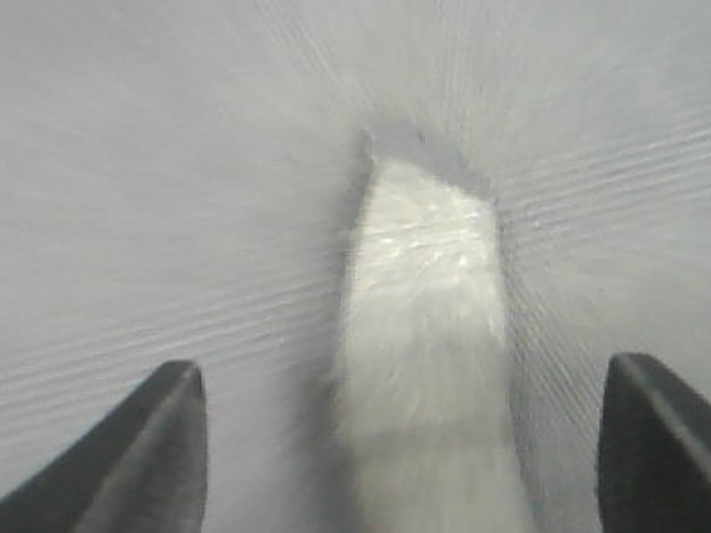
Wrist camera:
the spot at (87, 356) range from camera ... 19.8 cm
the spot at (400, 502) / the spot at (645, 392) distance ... 9.5 cm
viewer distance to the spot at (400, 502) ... 19.2 cm
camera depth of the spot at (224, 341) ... 19.9 cm
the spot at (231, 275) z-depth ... 19.8 cm
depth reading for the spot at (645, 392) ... 10.7 cm
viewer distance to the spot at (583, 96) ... 20.1 cm
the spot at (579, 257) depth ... 20.2 cm
